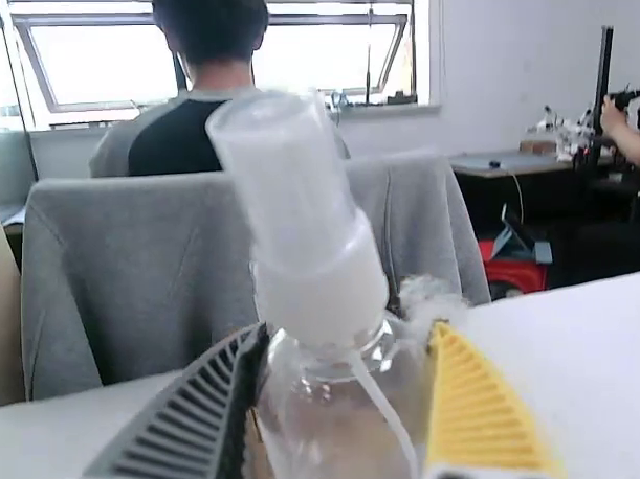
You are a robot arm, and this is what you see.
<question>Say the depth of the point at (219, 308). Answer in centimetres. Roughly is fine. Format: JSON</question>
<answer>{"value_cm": 49}</answer>
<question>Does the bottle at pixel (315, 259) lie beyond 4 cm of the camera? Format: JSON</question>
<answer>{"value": true}</answer>
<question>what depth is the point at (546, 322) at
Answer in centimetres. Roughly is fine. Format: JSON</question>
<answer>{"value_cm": 50}</answer>
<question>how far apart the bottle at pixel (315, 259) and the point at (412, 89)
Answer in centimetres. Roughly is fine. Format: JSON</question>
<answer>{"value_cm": 257}</answer>
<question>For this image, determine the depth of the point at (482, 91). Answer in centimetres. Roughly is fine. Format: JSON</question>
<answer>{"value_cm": 250}</answer>
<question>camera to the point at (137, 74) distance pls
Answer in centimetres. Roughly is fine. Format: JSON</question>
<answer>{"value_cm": 213}</answer>
